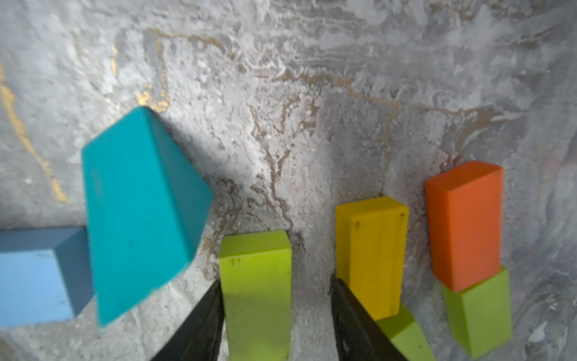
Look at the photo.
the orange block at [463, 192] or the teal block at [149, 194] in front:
teal block
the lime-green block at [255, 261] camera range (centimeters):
8.0
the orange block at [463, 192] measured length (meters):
0.063
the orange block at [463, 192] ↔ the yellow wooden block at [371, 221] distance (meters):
0.046
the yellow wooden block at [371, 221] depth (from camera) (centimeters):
8.9
